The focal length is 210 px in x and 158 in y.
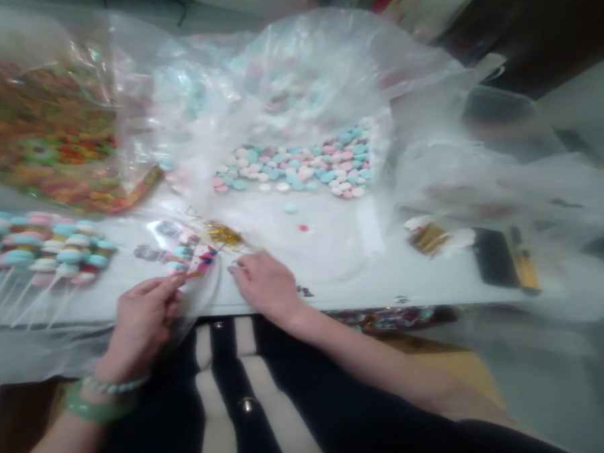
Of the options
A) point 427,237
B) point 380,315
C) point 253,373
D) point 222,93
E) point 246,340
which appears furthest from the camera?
point 380,315

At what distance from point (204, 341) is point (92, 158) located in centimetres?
49.4

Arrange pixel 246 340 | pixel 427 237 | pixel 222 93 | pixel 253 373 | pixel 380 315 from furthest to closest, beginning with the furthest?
pixel 380 315
pixel 427 237
pixel 222 93
pixel 246 340
pixel 253 373

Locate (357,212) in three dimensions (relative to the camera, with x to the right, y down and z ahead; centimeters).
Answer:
(11.0, -4.0, 51.8)

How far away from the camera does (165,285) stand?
0.247 m

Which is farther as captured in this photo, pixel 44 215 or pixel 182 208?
pixel 182 208

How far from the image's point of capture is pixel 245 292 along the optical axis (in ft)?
0.938

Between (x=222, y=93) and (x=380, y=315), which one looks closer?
(x=222, y=93)

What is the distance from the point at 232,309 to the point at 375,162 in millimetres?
498

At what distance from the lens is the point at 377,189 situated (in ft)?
1.811

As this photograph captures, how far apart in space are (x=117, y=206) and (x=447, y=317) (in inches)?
38.51

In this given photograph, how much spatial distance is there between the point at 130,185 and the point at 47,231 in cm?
15.3

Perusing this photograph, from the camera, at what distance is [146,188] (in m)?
0.350

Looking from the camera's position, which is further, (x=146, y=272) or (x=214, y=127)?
(x=214, y=127)

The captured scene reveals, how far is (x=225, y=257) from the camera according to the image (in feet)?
1.187

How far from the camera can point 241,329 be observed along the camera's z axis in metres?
0.302

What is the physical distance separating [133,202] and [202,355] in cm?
33.8

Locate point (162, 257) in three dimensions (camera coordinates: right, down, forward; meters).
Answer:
(-0.237, 0.071, 0.318)

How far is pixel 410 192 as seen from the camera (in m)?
0.521

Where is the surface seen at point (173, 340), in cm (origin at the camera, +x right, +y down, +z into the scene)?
(-16.9, 20.3, 24.6)

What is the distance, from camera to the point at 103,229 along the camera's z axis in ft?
0.972

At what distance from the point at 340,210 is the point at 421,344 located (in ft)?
2.226

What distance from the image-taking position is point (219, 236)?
37.7 cm
